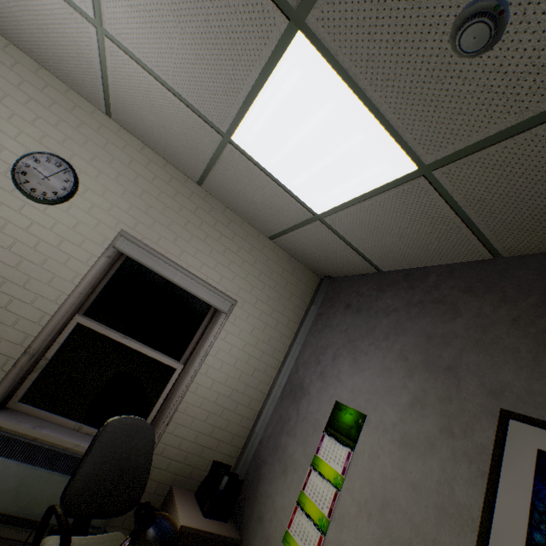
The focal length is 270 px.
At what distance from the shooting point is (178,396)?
2689mm

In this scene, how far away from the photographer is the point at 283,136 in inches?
72.4

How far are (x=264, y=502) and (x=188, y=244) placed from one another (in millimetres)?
2460

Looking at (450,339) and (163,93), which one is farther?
(163,93)

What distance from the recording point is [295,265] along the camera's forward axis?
3.49 metres

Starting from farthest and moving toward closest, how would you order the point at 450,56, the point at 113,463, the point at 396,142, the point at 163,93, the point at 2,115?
the point at 2,115
the point at 163,93
the point at 113,463
the point at 396,142
the point at 450,56

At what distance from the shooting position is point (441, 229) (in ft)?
6.26

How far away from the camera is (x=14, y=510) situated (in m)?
2.00

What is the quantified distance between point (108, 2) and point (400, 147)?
6.16 feet

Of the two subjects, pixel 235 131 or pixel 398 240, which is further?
pixel 398 240

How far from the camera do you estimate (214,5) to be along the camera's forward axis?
1.34 metres

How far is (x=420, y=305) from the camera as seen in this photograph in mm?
2178

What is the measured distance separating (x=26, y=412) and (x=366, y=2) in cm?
348

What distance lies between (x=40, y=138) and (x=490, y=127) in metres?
3.27

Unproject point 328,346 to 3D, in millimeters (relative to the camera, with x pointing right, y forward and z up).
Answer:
(559, 2773, -750)

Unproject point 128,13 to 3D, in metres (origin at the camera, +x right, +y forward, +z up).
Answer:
(-0.84, 1.58, 1.51)

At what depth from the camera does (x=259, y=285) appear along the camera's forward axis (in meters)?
3.23

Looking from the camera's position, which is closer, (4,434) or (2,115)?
(4,434)

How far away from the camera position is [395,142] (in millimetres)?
1528

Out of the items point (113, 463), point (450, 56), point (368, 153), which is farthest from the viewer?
point (113, 463)

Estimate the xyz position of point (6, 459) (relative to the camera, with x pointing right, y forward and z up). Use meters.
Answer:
(-1.96, 2.01, -1.37)

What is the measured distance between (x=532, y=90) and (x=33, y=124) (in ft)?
11.2

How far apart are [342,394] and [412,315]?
34.4 inches
